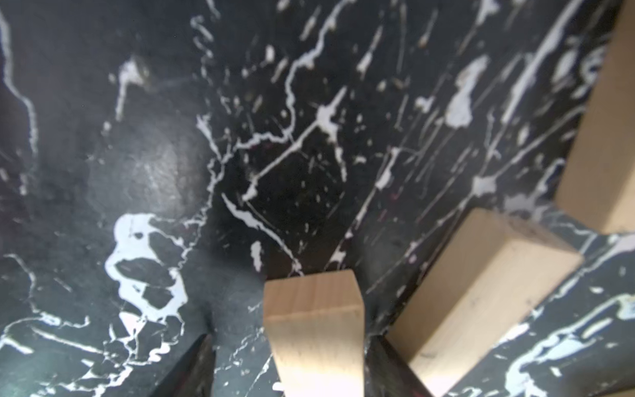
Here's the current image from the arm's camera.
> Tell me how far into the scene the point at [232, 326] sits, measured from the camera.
Around 9.2cm.
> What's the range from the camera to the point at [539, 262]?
7.1cm, roughly.
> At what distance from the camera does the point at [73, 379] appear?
9.8cm from the camera.
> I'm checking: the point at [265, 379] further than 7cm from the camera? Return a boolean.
true
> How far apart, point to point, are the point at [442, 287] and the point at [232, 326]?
Around 7.3cm.
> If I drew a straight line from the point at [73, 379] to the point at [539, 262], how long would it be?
Roughly 17.2cm.
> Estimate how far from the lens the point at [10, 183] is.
Approximately 5.8cm.
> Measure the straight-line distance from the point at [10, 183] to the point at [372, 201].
They're about 9.4cm apart.
